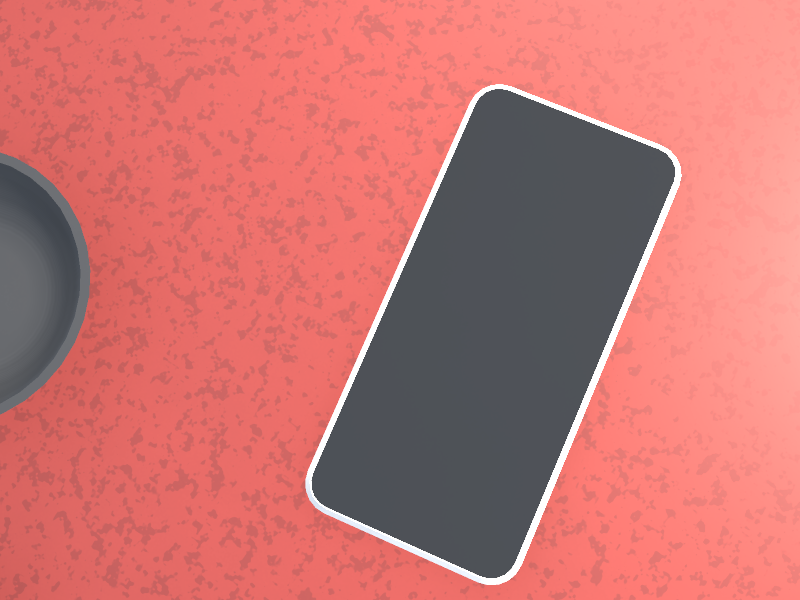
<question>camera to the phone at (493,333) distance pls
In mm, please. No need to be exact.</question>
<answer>Around 379 millimetres.</answer>
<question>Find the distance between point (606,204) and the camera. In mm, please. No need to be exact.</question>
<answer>Around 382 millimetres.</answer>
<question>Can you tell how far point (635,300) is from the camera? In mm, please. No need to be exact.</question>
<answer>Around 385 millimetres.</answer>
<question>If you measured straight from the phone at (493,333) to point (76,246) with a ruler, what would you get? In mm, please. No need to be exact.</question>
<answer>Around 128 millimetres.</answer>
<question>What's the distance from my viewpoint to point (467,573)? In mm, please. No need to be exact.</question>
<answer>Around 369 millimetres.</answer>
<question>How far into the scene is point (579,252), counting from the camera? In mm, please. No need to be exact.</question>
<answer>Around 381 millimetres.</answer>
